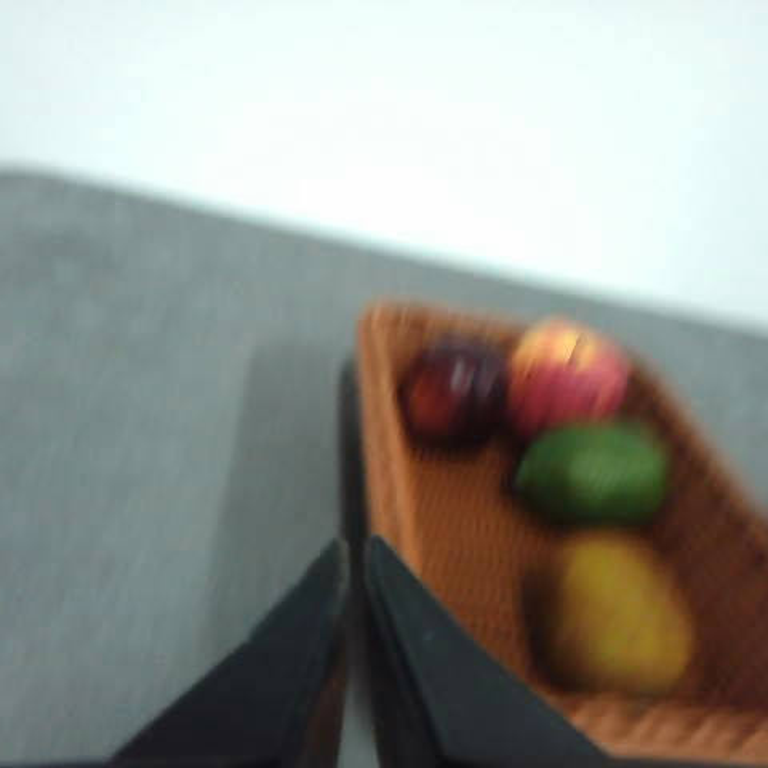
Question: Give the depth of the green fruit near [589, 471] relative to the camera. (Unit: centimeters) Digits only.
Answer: 36.2

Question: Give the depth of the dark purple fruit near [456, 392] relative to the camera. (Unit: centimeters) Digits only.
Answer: 39.4

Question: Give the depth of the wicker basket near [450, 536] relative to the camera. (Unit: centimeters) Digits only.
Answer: 36.3

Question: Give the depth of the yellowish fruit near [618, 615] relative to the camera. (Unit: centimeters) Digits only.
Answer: 27.7

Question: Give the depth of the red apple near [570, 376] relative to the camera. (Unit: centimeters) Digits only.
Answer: 40.4

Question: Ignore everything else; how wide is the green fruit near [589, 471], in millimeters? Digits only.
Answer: 51

